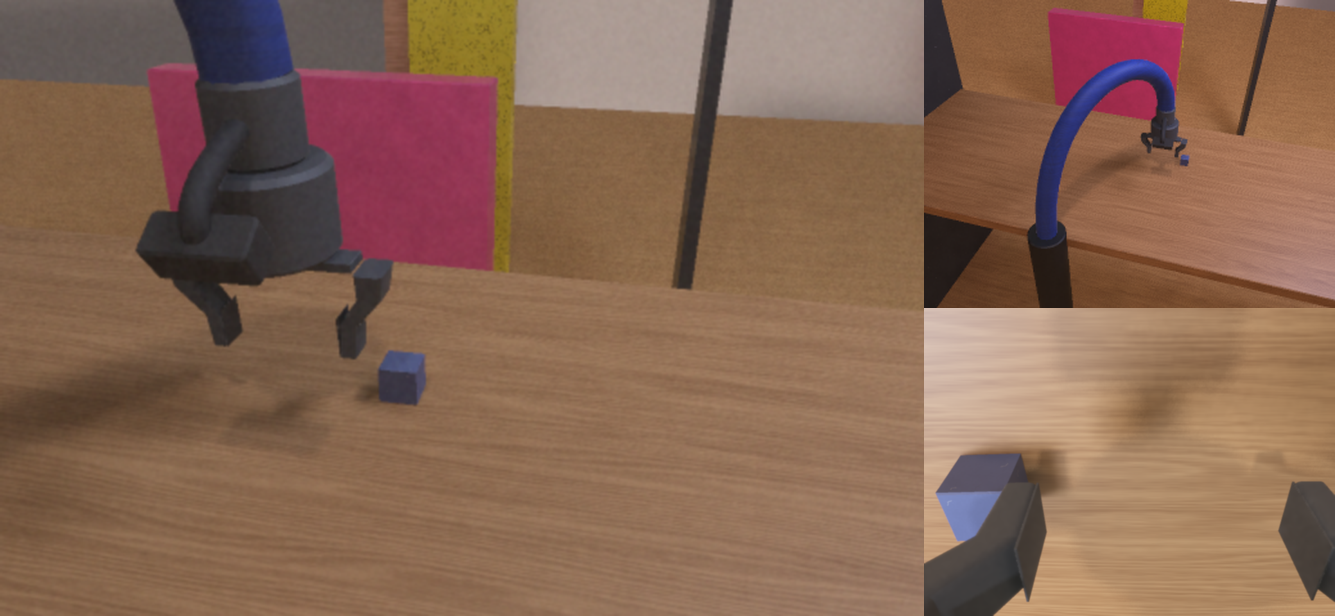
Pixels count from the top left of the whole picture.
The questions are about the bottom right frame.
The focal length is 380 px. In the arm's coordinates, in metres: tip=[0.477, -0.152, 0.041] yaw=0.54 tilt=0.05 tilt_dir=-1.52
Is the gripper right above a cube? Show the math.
Cube: at (976, 489)
Going straight down, the gripper lands at: (1158, 440)
Error right in the image ≈ -0.061 m
Error up in the image ≈ -0.007 m
Image right, in the arm's axes = (cos(yaw), sin(yaw)) = (cos(0.54), sin(0.54)) = (0.858, 0.514)
Image up, in the arm's axes = (-sin(yaw), cos(yaw)) = (-0.514, 0.858)
Move = error right × image right + error up × image up = -0.061 × (0.858, 0.514) + (-0.007) × (-0.514, 0.858) = (-0.049, -0.037) m
Target = tip + move = (0.477, -0.152) + (-0.049, -0.037) = (0.428, -0.189) m
Distance to move = √((-0.049)² + (-0.037)²) = 0.061 m
Lined up (within 0.02 m)? 0.061 ≥ 0.02, so no
